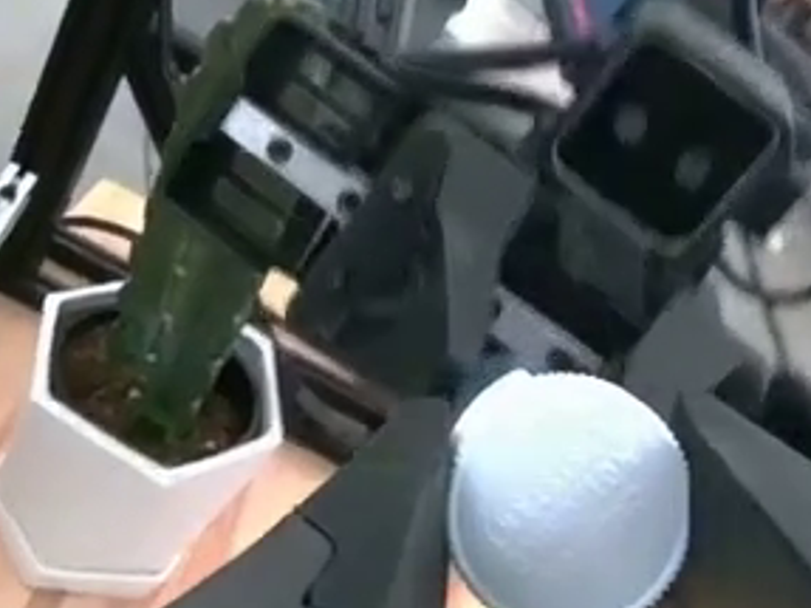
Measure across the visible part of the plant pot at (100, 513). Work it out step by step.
Physical size ≈ 11.5 cm
Edge pixels: (21, 417), (239, 489)
Size in pixels = √((239 - 21)² + (489 - 417)²) = 230 px
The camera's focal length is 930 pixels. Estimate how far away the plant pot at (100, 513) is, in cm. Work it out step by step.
Depth = focal length · physical size / size in pixels = 930 · 11.5 / 230 = 46.5 cm
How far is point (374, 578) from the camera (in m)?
0.069
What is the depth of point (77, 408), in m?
0.461
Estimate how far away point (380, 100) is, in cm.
22.2
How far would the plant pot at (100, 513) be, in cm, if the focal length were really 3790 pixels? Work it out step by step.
Depth = focal length · physical size / size in pixels = 3790 · 11.5 / 230 = 189.5 cm
